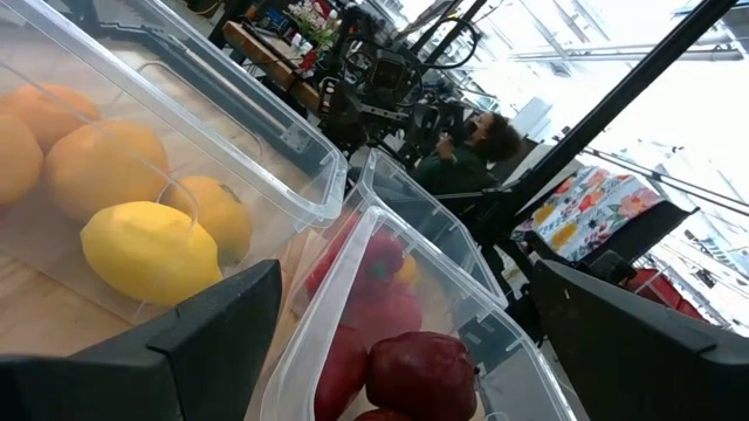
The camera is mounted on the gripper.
Euclidean distance to the oval yellow lemon at column 149, row 253 from fingertips: 18.1cm.
